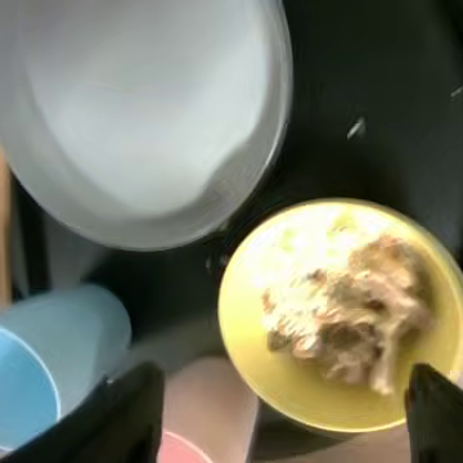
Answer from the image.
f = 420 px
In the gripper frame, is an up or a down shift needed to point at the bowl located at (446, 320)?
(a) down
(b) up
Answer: a
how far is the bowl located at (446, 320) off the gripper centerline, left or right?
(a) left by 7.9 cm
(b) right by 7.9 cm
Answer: b
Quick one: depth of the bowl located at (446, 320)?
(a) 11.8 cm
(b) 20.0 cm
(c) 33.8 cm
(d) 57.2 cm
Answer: b
